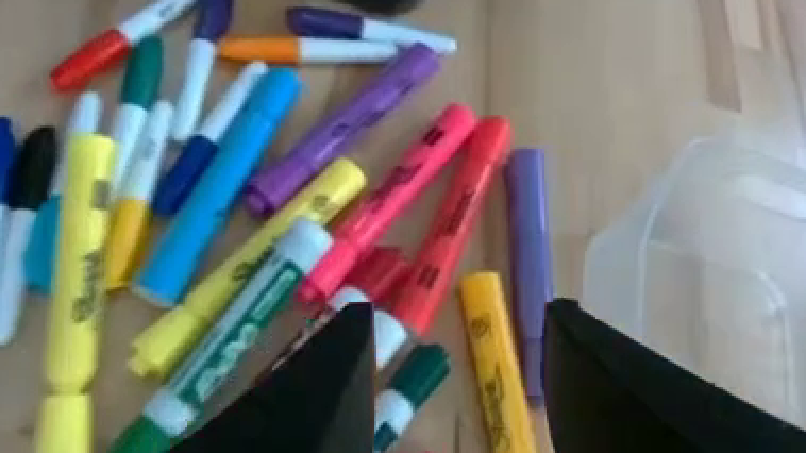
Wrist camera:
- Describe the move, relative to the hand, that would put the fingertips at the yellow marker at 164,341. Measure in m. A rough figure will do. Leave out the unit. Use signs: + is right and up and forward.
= -0.10, -0.08, 0.13
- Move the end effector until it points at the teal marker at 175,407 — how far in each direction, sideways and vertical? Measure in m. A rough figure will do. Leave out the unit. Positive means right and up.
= -0.09, -0.09
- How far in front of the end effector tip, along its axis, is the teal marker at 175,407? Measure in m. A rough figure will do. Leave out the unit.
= 0.11
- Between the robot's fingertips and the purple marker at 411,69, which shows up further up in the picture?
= the purple marker at 411,69
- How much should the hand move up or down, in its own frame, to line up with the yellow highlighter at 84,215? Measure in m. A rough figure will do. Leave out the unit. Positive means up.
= -0.03
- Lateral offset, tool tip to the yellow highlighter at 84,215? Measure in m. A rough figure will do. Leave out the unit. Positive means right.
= -0.13
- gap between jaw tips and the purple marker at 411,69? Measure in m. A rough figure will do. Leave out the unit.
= 0.25
